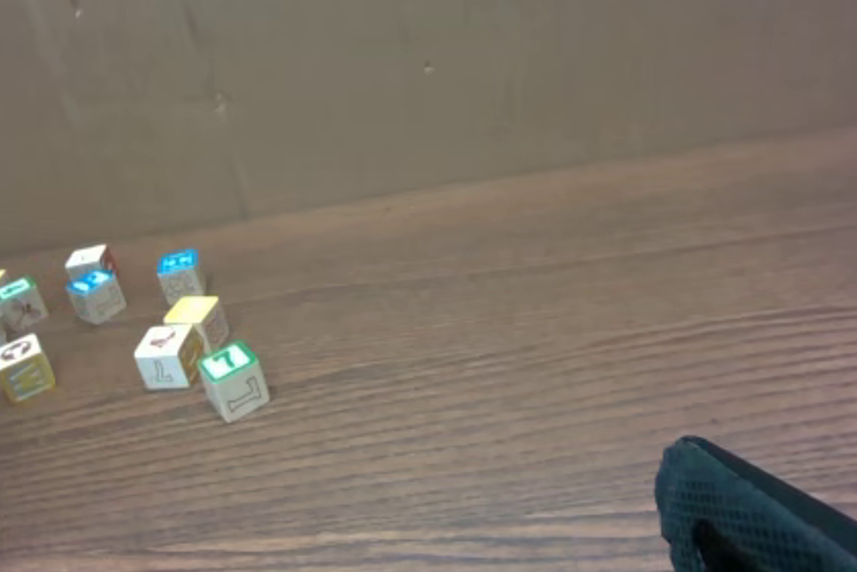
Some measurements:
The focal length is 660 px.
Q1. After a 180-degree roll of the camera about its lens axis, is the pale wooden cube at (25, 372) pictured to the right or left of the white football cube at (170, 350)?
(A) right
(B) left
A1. A

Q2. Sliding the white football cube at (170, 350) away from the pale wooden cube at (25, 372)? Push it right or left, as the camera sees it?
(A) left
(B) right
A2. B

